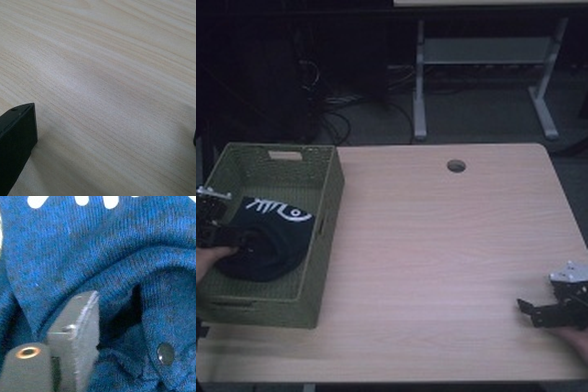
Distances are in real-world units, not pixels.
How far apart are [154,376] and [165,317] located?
0.036 m

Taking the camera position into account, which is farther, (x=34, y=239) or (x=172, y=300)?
(x=34, y=239)

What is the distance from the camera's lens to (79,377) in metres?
0.080

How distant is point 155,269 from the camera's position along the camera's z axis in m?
0.133

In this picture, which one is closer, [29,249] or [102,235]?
[102,235]

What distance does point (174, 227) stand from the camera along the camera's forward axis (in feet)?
0.441

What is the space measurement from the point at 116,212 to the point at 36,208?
62mm

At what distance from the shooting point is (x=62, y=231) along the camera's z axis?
170 millimetres

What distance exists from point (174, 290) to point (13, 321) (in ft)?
0.374

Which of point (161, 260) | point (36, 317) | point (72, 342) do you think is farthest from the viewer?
point (36, 317)

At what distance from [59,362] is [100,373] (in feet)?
0.259

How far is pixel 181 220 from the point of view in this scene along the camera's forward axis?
135 mm

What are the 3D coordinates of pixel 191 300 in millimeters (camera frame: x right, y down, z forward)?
(59, 4, 145)

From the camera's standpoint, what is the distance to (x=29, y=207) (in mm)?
183

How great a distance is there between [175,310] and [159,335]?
0.063ft

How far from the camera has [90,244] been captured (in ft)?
0.489

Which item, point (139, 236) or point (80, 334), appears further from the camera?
point (139, 236)

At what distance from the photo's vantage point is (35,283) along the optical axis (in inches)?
6.48

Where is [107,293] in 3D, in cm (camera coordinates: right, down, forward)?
(0.6, 0.0, 14.1)

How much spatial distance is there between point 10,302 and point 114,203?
0.097m

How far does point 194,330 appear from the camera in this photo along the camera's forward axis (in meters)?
0.145

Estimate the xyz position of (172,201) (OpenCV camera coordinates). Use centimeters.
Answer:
(4.6, -5.6, 14.1)

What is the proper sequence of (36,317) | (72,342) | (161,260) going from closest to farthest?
(72,342) < (161,260) < (36,317)
